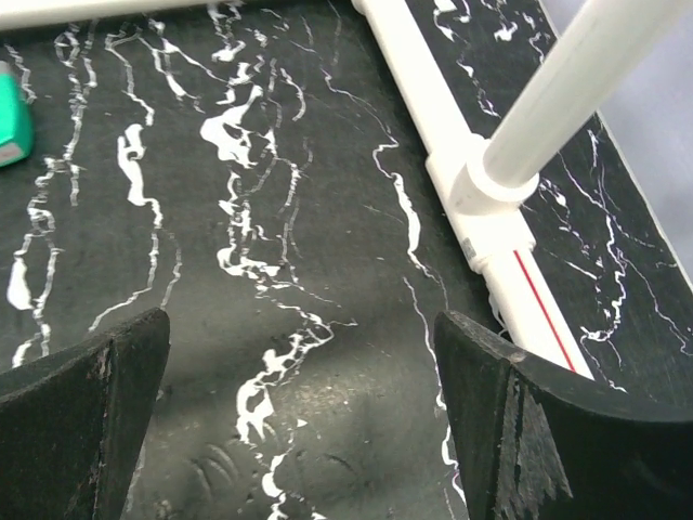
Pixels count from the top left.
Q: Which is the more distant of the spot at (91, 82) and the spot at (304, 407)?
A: spot at (91, 82)
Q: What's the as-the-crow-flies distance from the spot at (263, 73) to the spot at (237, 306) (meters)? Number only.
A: 0.148
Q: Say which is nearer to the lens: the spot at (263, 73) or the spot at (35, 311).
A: spot at (35, 311)
